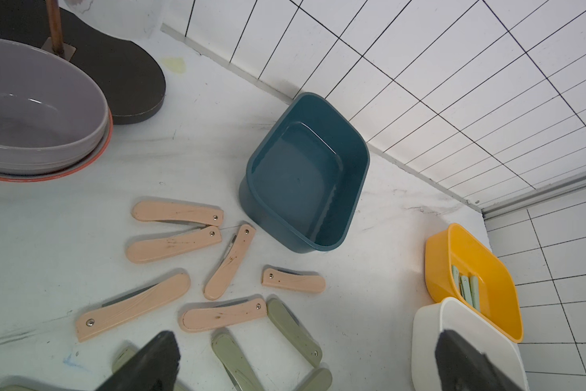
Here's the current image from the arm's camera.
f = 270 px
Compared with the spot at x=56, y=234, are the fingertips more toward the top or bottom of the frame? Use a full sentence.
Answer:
The fingertips are nearer the bottom of the frame than the spot at x=56, y=234.
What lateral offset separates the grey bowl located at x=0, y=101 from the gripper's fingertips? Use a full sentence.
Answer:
The arm's lateral step to align the jaws with the grey bowl is 263 millimetres to the left.
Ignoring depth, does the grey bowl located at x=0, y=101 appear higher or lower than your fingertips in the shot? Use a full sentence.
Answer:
In the shot, the grey bowl located at x=0, y=101 appears higher than the fingertips.
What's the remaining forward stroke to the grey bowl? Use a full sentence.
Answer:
The forward distance from the fingertips along the approach axis to the grey bowl is 180 millimetres.
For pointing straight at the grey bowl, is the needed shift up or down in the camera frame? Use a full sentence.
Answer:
To aim directly at the grey bowl, the end effector must shift, in its own camera frame, up.
